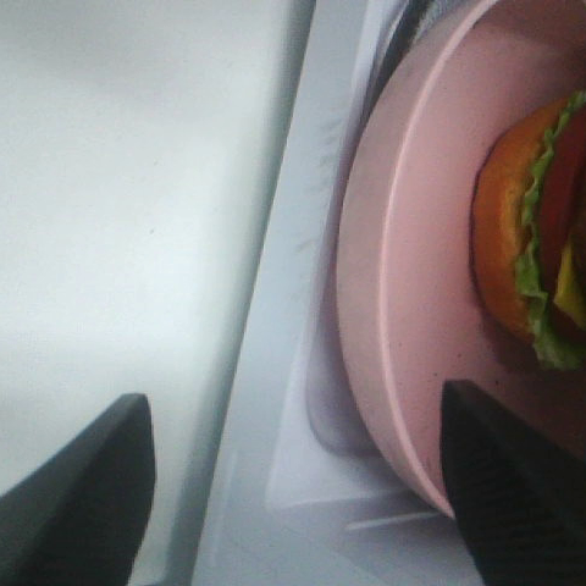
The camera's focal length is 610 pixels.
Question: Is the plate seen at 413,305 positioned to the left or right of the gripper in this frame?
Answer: Right

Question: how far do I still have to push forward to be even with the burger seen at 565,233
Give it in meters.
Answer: ~0.125m

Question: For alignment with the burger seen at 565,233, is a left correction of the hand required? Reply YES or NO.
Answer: NO

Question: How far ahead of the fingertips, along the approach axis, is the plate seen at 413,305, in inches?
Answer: ~5.1in

